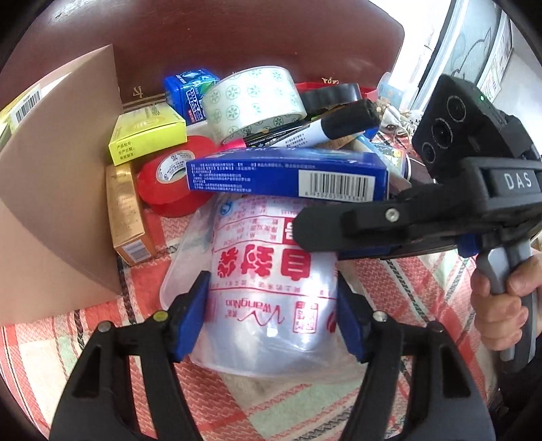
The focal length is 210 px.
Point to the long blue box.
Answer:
[288,174]

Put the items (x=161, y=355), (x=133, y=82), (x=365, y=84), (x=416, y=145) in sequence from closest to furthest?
(x=161, y=355)
(x=416, y=145)
(x=133, y=82)
(x=365, y=84)

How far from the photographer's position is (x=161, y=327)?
70 mm

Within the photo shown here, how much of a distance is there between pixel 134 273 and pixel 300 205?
128 millimetres

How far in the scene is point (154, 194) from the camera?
0.141m

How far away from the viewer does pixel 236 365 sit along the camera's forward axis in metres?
0.083

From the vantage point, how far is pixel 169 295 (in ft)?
0.404

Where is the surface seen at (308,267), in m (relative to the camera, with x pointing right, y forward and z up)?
(0.018, 0.098, -0.020)

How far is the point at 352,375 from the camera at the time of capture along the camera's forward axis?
10.6 centimetres

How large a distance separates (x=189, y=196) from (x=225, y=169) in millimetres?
51

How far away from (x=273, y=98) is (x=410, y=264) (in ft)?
0.608

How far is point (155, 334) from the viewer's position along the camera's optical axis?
0.065 metres

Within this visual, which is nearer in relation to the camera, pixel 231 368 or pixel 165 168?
pixel 231 368

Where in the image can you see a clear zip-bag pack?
(271, 281)

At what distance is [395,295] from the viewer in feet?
0.474

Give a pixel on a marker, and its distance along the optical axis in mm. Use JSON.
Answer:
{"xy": [322, 129], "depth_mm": 138}

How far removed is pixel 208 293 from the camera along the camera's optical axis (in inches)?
4.22

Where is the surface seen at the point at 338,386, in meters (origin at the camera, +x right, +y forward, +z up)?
(0.044, 0.101, -0.106)

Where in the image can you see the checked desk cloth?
(65, 347)

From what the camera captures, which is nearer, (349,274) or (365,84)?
(349,274)

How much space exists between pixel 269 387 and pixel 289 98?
19.5 centimetres
